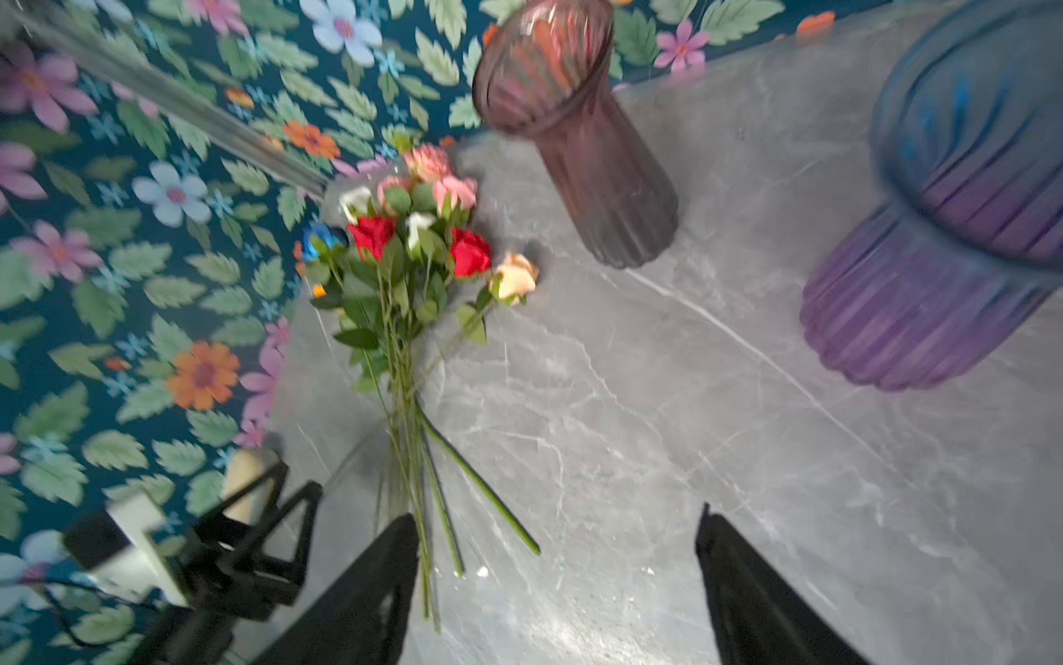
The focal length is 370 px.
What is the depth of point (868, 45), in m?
0.339
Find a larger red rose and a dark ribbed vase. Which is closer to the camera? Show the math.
Larger red rose: at (470, 250), depth ~ 44.5 cm
Dark ribbed vase: at (573, 118), depth ~ 23.7 cm
Depths: 23.7 < 44.5
Closer to the camera: dark ribbed vase
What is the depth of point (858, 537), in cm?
26.4
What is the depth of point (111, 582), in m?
0.276
